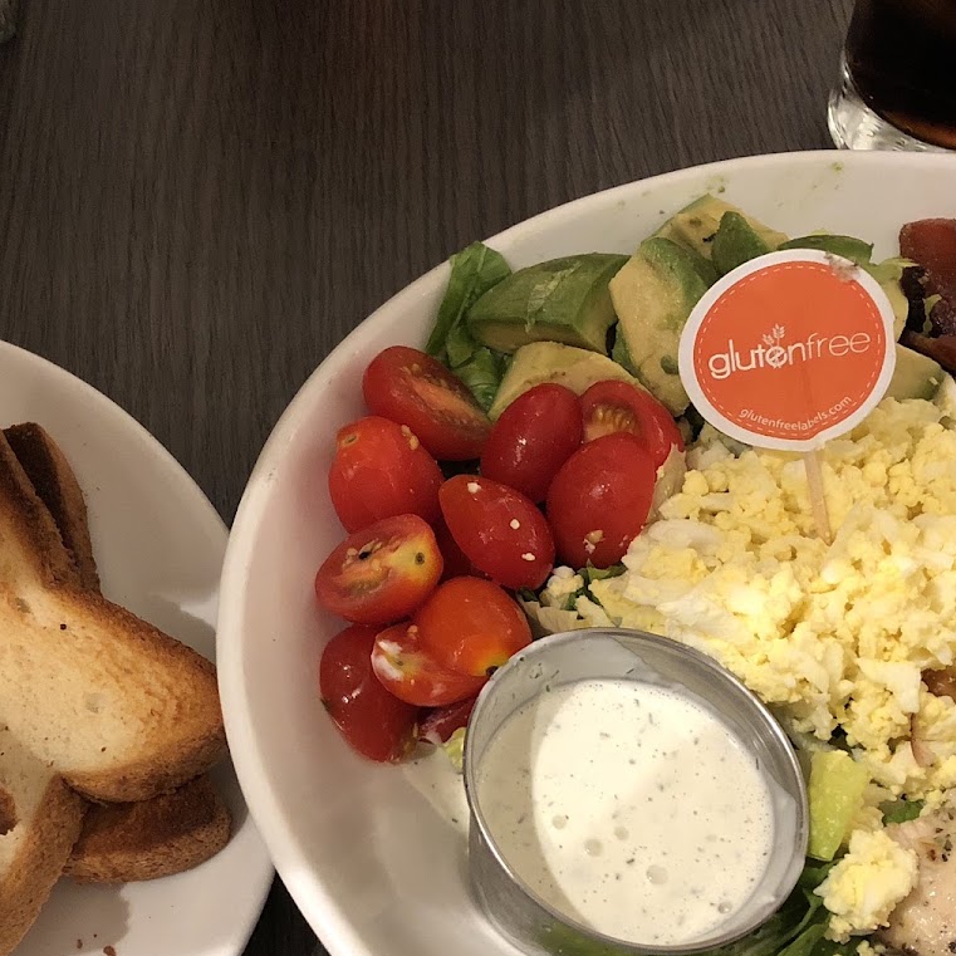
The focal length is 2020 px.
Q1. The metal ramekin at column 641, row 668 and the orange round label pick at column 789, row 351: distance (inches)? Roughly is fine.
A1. Straight line: 3 in.

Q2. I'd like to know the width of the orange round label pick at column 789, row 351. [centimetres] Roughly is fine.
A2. The orange round label pick at column 789, row 351: about 4 cm.

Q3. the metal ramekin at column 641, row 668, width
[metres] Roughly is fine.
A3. roughly 0.07 m

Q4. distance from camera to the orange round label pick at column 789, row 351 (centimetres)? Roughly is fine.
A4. About 39 cm from the camera.

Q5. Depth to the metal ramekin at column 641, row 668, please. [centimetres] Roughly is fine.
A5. That's 40 cm.

